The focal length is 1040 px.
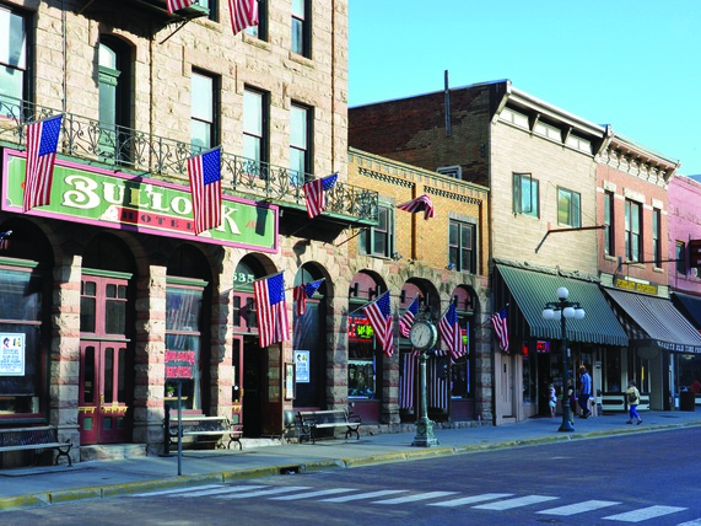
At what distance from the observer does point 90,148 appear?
2103 cm

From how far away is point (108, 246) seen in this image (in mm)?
22299

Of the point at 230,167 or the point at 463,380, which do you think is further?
the point at 463,380

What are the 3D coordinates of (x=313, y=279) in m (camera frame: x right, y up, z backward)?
(-0.97, -0.44, -27.49)

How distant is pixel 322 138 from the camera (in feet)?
90.4

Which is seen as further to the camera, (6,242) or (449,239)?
(449,239)

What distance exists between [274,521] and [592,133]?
98.8 feet

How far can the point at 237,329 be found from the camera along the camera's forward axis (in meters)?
25.2

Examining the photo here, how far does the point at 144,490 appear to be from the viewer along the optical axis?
17.2 m

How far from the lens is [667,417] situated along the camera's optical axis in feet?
128

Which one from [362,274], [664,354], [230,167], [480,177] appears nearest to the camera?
[230,167]

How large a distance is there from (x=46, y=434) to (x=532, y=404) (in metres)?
21.0

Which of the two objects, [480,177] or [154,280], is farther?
[480,177]

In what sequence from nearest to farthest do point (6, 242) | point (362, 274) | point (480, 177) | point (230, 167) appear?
point (6, 242), point (230, 167), point (362, 274), point (480, 177)

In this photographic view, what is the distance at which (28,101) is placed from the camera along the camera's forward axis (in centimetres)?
1994

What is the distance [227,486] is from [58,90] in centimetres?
859

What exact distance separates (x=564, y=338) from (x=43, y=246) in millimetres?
16162

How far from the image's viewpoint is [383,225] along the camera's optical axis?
2986 centimetres

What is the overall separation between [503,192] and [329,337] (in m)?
10.6

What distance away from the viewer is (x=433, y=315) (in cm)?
3159

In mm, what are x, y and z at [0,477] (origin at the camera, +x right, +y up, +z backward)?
(-6039, -3699, -18066)

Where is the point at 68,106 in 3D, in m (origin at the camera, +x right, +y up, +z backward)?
(-5.62, 3.11, -20.79)

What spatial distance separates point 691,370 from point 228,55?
3263cm
